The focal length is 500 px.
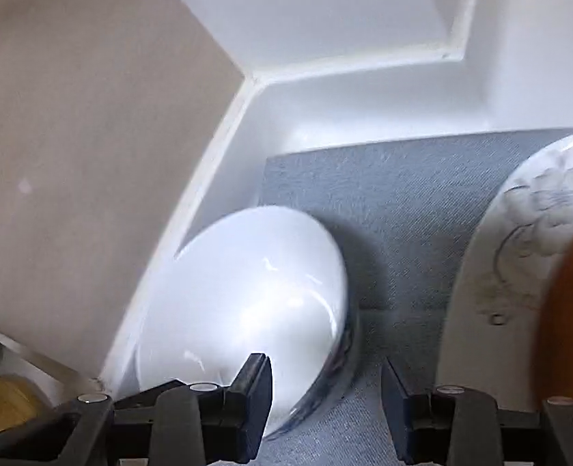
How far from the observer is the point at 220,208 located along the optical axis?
12.49 inches

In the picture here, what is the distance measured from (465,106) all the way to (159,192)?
0.187 meters

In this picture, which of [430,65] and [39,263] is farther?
[430,65]

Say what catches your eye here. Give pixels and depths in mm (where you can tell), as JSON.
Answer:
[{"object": "white flowered plate", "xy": [550, 197], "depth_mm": 204}, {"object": "bowl", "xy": [249, 313]}, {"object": "mat", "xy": [399, 190], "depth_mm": 278}]

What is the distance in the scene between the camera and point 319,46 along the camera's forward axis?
0.296m

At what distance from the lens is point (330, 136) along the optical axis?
1.079 ft

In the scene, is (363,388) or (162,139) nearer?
(363,388)

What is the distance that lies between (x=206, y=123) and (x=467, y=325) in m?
0.205

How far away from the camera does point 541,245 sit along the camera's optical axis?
0.663ft

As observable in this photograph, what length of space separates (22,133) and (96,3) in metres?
0.082

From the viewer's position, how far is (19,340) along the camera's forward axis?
228 millimetres

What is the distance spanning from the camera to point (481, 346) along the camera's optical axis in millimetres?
192

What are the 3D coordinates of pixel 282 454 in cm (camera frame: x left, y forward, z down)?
(0.3, 24.3, 11.2)

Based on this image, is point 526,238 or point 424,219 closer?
point 526,238

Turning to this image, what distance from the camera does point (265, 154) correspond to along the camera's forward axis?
34.0 centimetres

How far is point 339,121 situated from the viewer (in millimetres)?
325

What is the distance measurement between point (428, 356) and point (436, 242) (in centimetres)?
5.9

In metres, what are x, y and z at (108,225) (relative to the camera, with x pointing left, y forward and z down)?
(0.098, 0.268, -0.004)
